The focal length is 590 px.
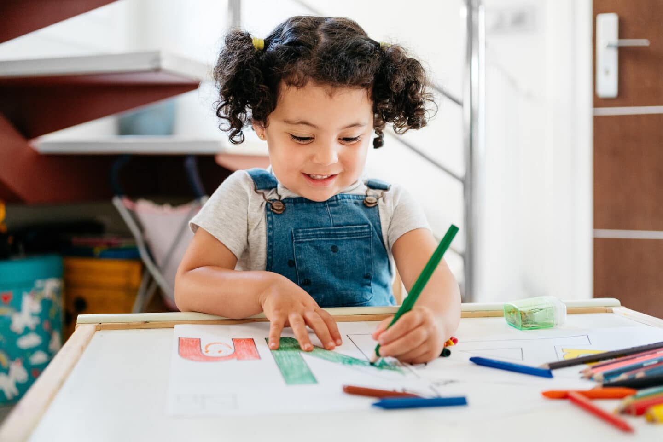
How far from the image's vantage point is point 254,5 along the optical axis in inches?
91.4

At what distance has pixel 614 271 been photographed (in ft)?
6.72

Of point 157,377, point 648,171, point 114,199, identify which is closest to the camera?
point 157,377

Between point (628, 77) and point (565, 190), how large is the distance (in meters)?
0.43

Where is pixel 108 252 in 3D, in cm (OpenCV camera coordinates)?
(-68, 9, 178)

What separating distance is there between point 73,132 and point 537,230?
1824 millimetres

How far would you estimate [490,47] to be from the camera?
2.16m

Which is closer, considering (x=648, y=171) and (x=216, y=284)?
(x=216, y=284)

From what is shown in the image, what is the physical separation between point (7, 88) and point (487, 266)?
5.51ft

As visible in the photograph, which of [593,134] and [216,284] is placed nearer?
[216,284]

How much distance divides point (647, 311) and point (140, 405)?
6.69 ft

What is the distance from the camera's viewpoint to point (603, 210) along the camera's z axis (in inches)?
80.6

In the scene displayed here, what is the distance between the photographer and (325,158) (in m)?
0.75

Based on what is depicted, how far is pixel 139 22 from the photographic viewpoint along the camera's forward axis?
2.57m

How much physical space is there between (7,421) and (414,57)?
75 cm

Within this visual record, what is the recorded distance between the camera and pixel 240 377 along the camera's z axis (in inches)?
18.0

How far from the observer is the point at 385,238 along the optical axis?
886 mm

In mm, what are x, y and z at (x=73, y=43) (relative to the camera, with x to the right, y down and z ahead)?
(-955, -660, 2174)

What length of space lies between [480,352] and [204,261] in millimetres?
398

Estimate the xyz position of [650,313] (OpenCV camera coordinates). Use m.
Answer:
(1.10, 0.32, 2.03)

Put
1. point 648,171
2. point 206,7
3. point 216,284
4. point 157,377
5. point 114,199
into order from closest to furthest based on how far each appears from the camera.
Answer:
point 157,377
point 216,284
point 114,199
point 648,171
point 206,7

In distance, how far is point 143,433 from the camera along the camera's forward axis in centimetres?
36
